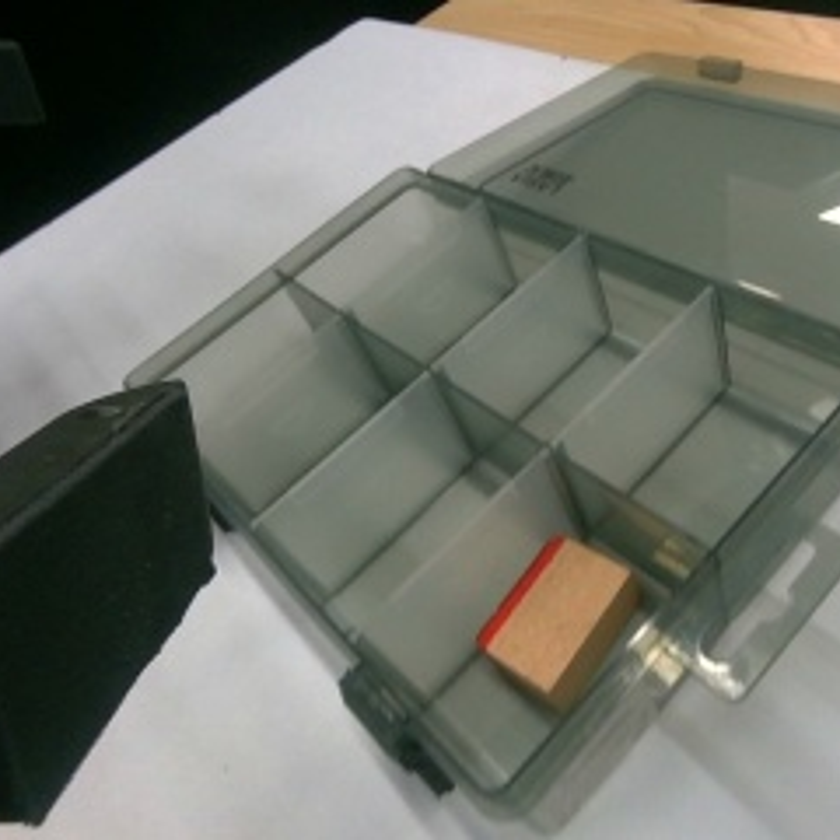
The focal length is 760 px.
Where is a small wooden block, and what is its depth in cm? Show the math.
Pixel: (551, 631)
Opposite edges: (518, 680), (606, 557)
Apparent size = √((606 − 518)² + (680 − 557)²) = 151 px
Physical size ≈ 3.6 cm
Depth = focal length × physical size ÷ apparent size = 760 × 3.6 ÷ 151 = 18.1 cm
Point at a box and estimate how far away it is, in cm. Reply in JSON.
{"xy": [582, 341], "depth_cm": 25.1}
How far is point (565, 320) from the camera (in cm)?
24.1
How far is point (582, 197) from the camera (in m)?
0.305
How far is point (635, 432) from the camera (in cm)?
20.5
